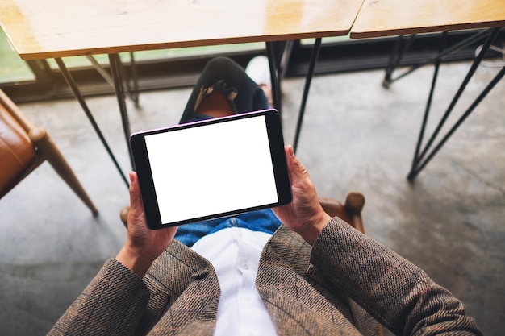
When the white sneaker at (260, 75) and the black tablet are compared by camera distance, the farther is the white sneaker.
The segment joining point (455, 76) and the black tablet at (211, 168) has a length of 109.1 cm.
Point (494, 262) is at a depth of 106.6 cm.
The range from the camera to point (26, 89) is 130.0 cm.
